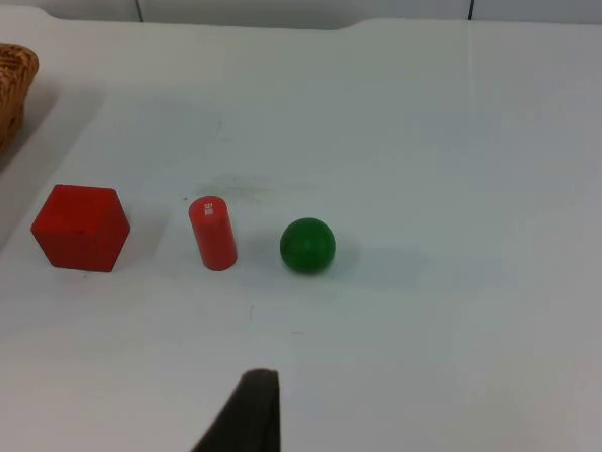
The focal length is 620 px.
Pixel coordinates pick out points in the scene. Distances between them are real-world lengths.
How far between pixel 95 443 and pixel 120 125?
0.328m

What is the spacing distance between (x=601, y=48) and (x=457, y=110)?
19.7cm

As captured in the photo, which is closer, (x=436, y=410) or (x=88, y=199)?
(x=436, y=410)

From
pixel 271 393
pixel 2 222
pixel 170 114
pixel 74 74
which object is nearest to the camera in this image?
pixel 271 393

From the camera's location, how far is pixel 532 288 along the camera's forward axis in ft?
1.535

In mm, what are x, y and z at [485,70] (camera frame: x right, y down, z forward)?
(195, -164, 660)

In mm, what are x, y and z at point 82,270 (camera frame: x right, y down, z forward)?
(-174, 36, 497)

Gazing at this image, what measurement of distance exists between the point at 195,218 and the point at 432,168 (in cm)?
23.0

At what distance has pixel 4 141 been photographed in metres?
0.583

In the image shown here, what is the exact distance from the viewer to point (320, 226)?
472 millimetres

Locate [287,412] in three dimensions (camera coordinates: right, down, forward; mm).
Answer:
(-9, 124, 408)

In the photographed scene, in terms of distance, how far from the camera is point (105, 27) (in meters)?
0.743

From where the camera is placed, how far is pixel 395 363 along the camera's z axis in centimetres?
43.0

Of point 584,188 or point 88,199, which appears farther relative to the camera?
point 584,188

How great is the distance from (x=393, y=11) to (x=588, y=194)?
1.081 feet

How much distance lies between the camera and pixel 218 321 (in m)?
0.459

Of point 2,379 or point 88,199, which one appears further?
point 88,199

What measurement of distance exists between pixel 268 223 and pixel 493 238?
186 mm

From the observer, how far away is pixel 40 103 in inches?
25.51

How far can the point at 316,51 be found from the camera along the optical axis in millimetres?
697

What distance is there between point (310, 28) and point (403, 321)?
444 millimetres

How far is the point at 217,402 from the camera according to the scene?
1.362ft

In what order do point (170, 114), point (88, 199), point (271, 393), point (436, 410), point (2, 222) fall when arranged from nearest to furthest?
point (271, 393), point (436, 410), point (88, 199), point (2, 222), point (170, 114)
